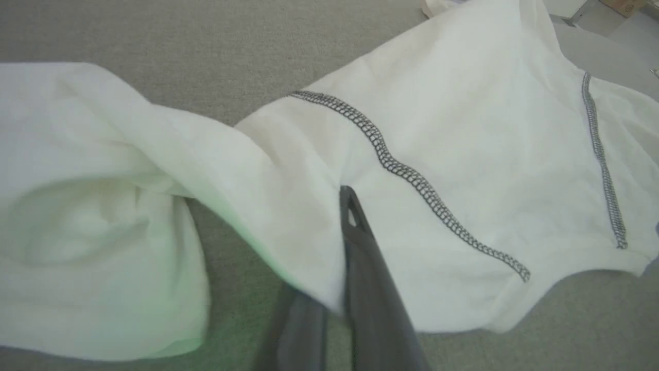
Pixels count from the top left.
Q: How far apart are pixel column 467, row 86 and pixel column 446, row 225 in real space, point to point?
A. 0.066 m B. 0.135 m
A: B.
Q: i need the depth for pixel column 460, row 159
A. 0.198 m B. 0.291 m C. 0.428 m D. 0.135 m
A: A.
Q: Need the camera-distance difference: pixel column 467, row 86 minus pixel column 467, row 279.
A. 0.513 m B. 0.126 m C. 0.254 m D. 0.063 m
A: D.
Q: Which is the closer of the two, pixel column 495, row 115 or pixel column 446, row 225?
A. pixel column 495, row 115 B. pixel column 446, row 225
A: B.
Q: How far is pixel column 333, row 107 from where the picture was taken?
A. 0.180 m B. 0.116 m C. 0.048 m D. 0.075 m
A: A.
Q: So how far away from us is pixel column 564, row 230 in this picture?
A. 0.206 m B. 0.340 m
A: A.
